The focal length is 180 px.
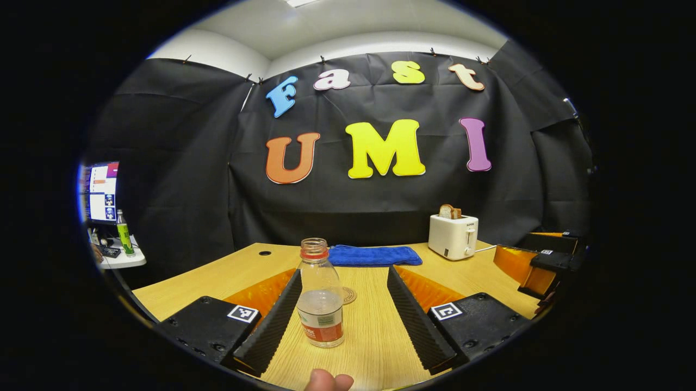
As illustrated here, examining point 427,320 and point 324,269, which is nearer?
point 427,320

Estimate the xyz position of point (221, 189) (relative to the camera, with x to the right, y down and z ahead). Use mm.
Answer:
(-690, -66, 769)

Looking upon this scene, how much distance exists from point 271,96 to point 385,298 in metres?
1.306

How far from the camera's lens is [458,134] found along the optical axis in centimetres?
67.9

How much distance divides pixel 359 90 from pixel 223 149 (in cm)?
84.1

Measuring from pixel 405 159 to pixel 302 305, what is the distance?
73.6cm

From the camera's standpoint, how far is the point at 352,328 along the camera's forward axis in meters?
0.217

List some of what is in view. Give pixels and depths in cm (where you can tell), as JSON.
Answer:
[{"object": "folded blue towel", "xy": [374, 255], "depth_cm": 55.7}, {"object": "wooden table", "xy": [217, 277], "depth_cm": 35.2}, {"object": "white toaster", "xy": [452, 235], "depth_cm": 47.0}, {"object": "green bottle", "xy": [124, 233]}, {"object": "screen", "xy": [100, 191]}, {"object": "clear uncapped water bottle", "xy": [320, 298]}]

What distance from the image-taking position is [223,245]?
732mm

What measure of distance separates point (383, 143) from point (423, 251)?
551 mm

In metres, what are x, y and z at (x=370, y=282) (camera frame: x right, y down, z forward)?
(0.058, 0.243, 0.402)

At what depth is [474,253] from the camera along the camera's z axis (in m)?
0.474

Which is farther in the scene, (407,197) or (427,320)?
(407,197)

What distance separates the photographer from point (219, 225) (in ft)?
2.408

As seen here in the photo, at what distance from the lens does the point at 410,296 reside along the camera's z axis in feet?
0.299

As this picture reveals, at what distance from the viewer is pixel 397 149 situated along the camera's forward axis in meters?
0.735

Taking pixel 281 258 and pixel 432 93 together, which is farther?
pixel 432 93

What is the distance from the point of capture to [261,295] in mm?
93
